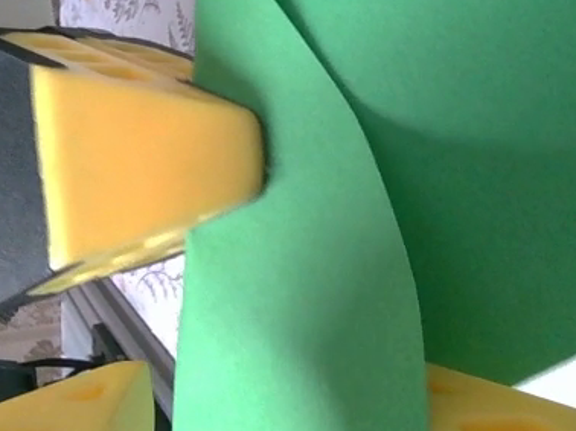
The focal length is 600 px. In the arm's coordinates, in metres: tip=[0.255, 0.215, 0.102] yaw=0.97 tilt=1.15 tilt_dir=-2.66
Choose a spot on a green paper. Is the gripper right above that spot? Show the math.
Green paper: at (296, 410)
Where the gripper would land: (262, 385)
Gap right in the picture ≈ 0.005 m
Gap up in the picture ≈ -0.002 m
Picture right, in the arm's axes = (cos(yaw), sin(yaw)) = (cos(0.97), sin(0.97)) = (0.565, 0.825)
Picture up, in the arm's axes = (-sin(yaw), cos(yaw)) = (-0.825, 0.565)
Move = gap right × picture right + gap up × picture up = 0.005 × (0.565, 0.825) + (-0.002) × (-0.825, 0.565) = (0.004, 0.003) m
Target = tip + move = (0.255, 0.215) + (0.004, 0.003) = (0.259, 0.218) m
Distance to move = √(0.004² + 0.003²) = 0.005 m
Lined up (within 0.02 m)? 0.005 < 0.02, so yes
